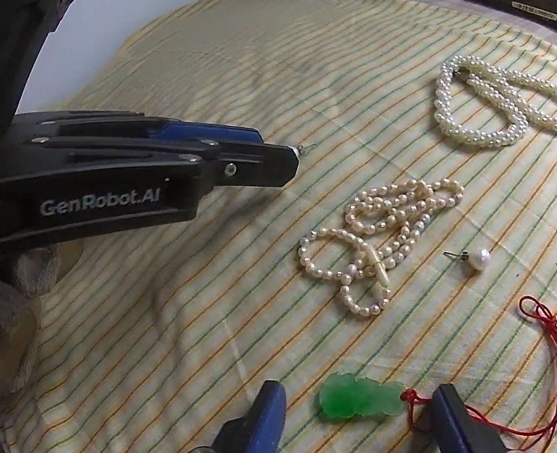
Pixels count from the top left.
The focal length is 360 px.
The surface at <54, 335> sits 174 mm from the camera.
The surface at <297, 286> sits 144 mm from the camera.
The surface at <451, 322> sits 115 mm from the camera.
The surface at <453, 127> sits 164 mm from the camera.
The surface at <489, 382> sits 99 mm from the camera.
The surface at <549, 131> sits 154 mm from the camera.
